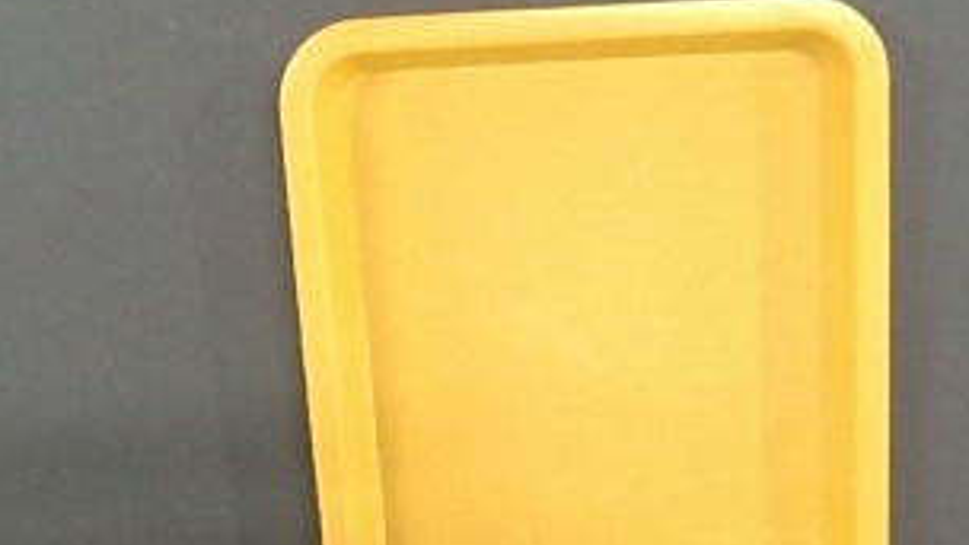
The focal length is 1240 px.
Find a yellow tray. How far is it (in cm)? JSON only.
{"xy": [594, 227], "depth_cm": 57.4}
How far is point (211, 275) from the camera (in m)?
0.585
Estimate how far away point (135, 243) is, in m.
0.583
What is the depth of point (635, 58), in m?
0.559
